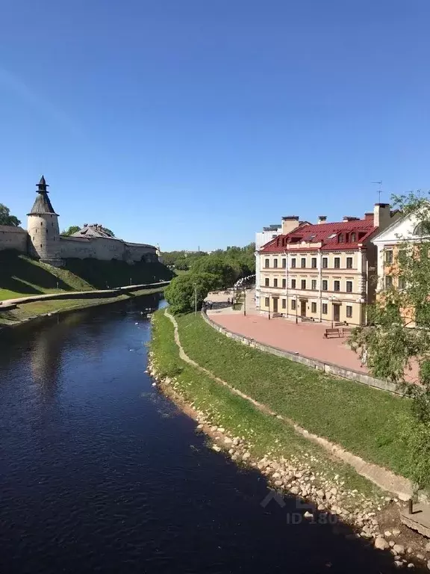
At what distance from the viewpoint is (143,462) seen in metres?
19.6

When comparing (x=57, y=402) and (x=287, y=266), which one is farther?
(x=287, y=266)

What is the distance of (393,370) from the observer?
1221cm

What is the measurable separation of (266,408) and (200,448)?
4589 millimetres

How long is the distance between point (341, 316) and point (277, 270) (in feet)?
31.4

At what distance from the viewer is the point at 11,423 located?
23359 mm

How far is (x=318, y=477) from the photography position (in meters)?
17.5

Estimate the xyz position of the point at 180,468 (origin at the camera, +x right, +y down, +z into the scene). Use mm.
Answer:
(-1491, 7806, 19016)

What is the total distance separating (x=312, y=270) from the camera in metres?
41.1

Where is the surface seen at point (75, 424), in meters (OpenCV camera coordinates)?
(-7.36, 7.25, 23.30)

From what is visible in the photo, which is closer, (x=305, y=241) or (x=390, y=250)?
(x=390, y=250)

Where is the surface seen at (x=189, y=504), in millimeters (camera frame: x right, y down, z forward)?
(-961, 8116, 16516)

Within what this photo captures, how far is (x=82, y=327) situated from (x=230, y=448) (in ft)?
117

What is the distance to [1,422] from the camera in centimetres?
2342

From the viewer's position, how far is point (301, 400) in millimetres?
22969

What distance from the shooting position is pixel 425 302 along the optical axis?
1172cm

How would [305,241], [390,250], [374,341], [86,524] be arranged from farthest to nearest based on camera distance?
[305,241] → [390,250] → [86,524] → [374,341]

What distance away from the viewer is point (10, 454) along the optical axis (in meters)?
20.0

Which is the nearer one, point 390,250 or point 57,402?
point 57,402

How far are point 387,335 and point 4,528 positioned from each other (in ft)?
46.2

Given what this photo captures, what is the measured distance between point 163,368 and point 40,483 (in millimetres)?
15527

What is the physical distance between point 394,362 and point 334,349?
1721 cm

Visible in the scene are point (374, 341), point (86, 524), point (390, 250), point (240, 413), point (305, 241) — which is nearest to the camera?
point (374, 341)
